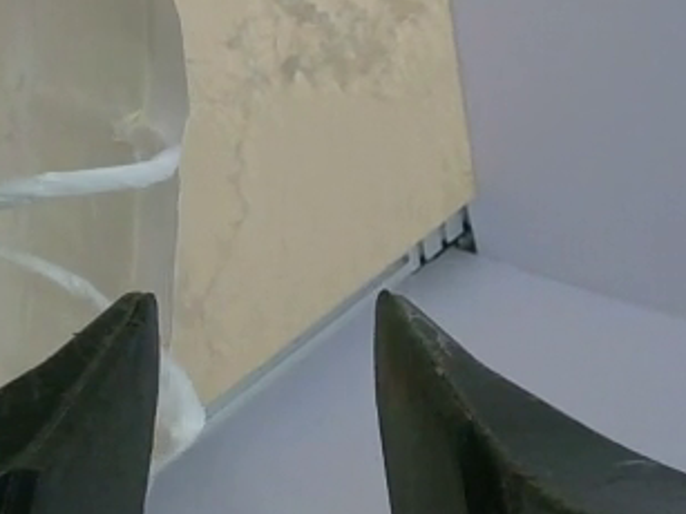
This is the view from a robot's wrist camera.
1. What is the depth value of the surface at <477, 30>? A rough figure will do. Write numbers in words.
Twenty-six inches
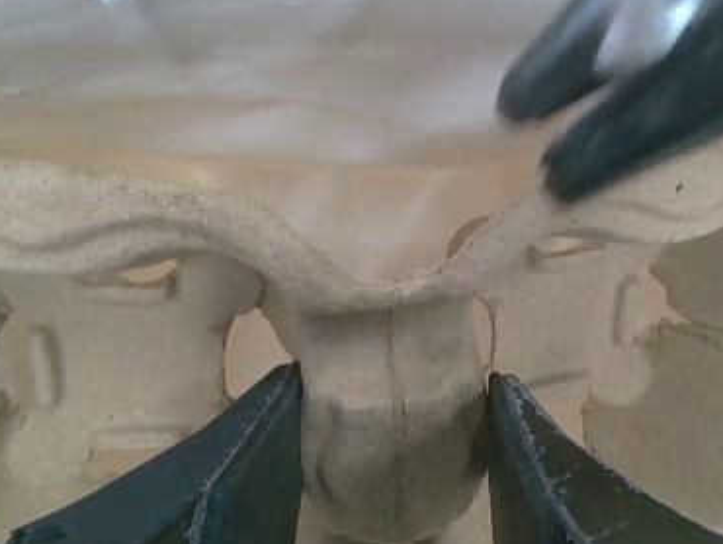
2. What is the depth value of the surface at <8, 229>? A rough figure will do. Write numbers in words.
Five inches
